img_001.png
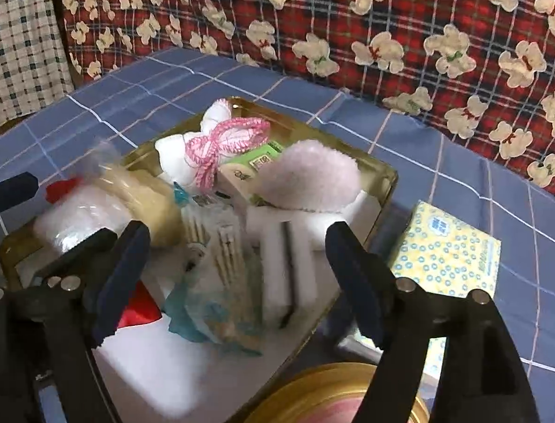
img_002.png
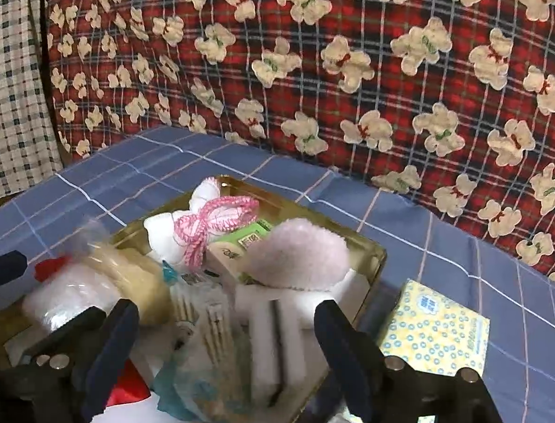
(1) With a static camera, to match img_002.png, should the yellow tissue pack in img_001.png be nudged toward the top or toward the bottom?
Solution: Toward the bottom
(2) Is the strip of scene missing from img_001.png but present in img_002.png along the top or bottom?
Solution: Top
